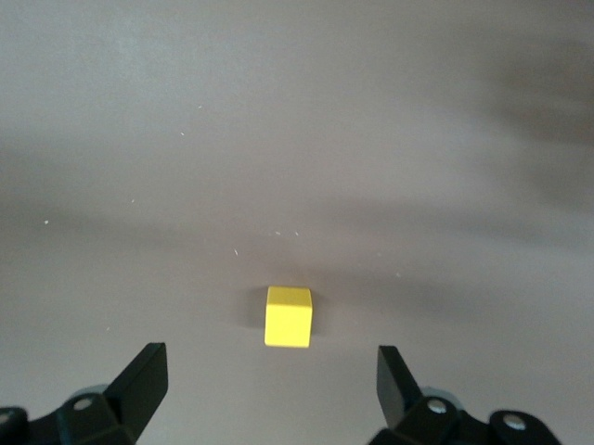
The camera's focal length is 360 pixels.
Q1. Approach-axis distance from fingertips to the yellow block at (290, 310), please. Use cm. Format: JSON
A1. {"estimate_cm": 21.6}

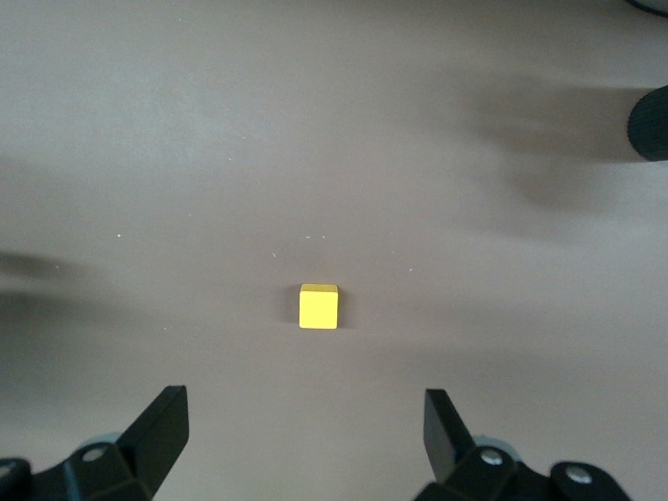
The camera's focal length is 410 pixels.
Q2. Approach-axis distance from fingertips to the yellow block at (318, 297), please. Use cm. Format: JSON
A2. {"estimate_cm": 36.1}

